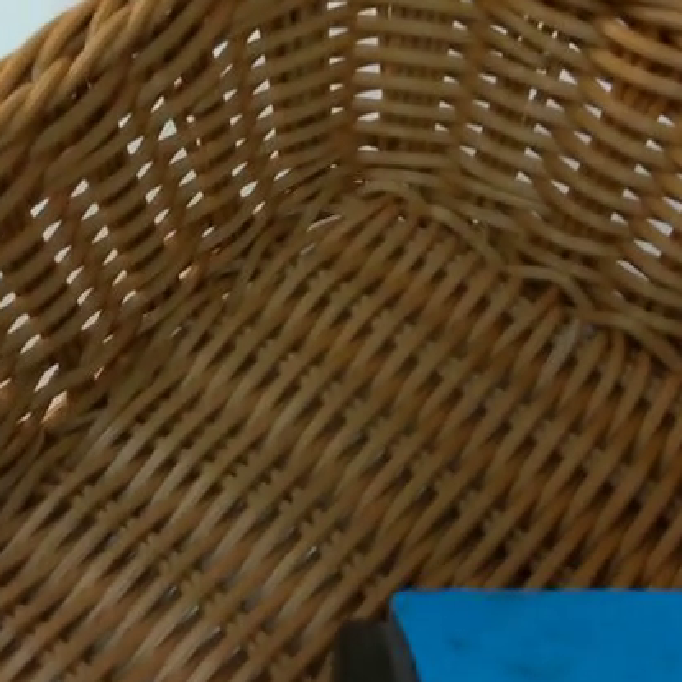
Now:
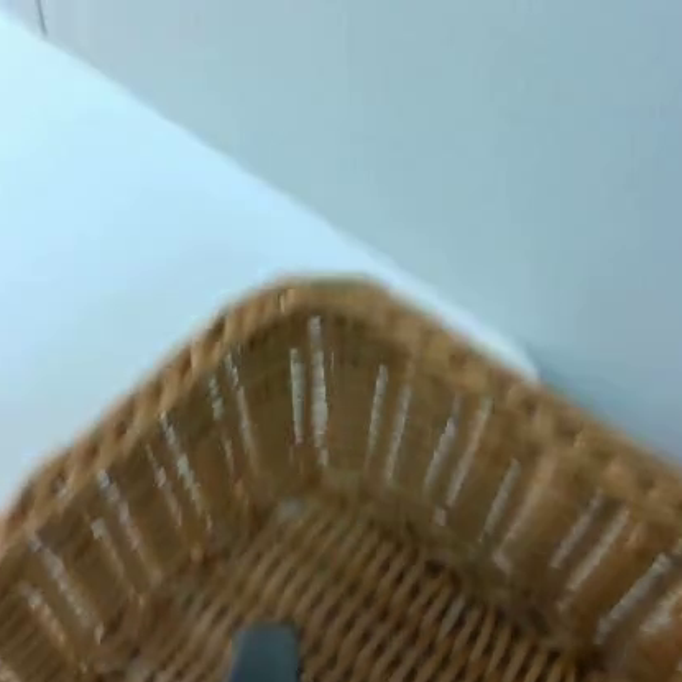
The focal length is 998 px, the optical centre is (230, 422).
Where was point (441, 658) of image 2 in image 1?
[545, 406]
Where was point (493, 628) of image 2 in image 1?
[623, 365]
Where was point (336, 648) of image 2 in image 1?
[392, 396]
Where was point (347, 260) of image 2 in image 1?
out of view
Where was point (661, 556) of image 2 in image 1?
out of view
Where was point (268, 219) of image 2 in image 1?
out of view
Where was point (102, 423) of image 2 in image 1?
[38, 33]
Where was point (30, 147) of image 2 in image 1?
out of view
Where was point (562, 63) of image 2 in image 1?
out of view
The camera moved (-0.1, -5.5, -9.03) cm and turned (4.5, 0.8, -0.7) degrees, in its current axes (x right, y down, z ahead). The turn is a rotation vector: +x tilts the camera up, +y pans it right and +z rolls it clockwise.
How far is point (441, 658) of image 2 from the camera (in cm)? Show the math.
In image 1: (545, 406)
Lens distortion: small
Corrected for the turn = (545, 406) rotated by (-4.5, -0.8, 0.7) degrees = (530, 488)
Parallax in y = 488 - 658 = -170 px
Pixels from centre = 488 - 422 = 66 px
Depth = (focal length · move down - pixels from centre · move ahead) / parallax = (998 · (-5.5) - 66 · (-9.03)) / (-170) = (-5489 - (-595.98)) / (-170) = -4893.02 / (-170) = 28.8 cm
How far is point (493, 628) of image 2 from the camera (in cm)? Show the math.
In image 1: (623, 365)
Lens distortion: small
Corrected for the turn = (623, 365) rotated by (-4.5, -0.8, 0.7) degrees = (607, 448)
Parallax in y = 448 - 628 = -180 px
Pixels from centre = 448 - 422 = 26 px
Depth = (focal length · move down - pixels from centre · move ahead) / parallax = (998 · (-5.5) - 26 · (-9.03)) / (-180) = (-5489 - (-234.78)) / (-180) = -5254.22 / (-180) = 29.2 cm
